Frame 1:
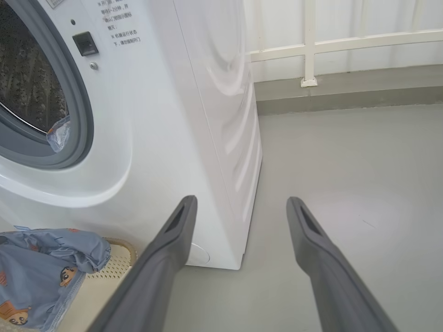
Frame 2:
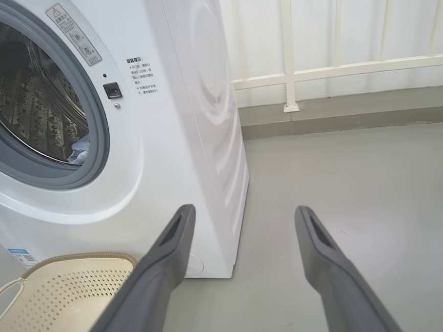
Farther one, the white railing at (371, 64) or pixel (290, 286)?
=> The white railing at (371, 64).
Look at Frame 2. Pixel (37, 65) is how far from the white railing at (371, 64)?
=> About 113.2 cm.
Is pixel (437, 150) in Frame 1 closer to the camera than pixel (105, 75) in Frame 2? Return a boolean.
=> False
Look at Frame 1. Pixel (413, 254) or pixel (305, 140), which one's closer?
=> Pixel (413, 254).
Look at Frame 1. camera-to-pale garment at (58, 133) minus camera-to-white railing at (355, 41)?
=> About -42.0 cm.
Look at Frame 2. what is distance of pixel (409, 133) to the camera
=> About 89.8 cm.
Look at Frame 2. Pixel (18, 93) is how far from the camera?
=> About 61.3 cm.
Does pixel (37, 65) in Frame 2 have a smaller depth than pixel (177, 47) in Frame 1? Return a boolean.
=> False
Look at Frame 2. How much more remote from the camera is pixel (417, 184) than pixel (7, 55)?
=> About 10.7 cm.
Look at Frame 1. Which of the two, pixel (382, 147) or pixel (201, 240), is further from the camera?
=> Pixel (382, 147).
